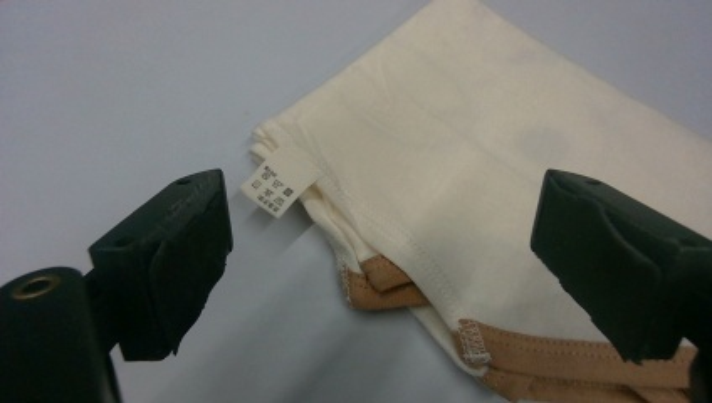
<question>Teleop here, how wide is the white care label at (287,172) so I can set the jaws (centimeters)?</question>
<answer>Around 2.6 centimeters across.</answer>
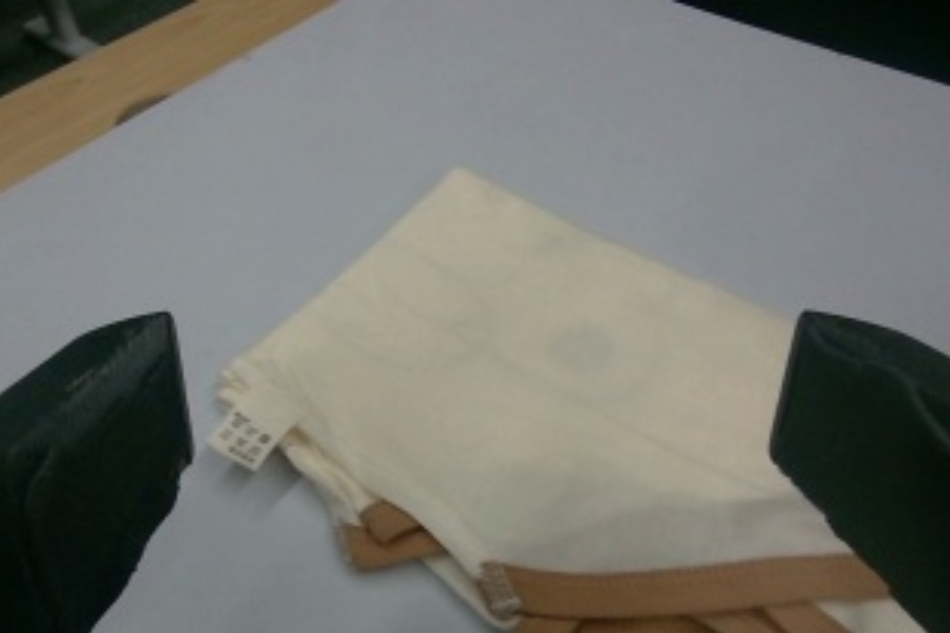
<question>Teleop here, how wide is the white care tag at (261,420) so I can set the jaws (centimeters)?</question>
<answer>Around 2.6 centimeters across.</answer>
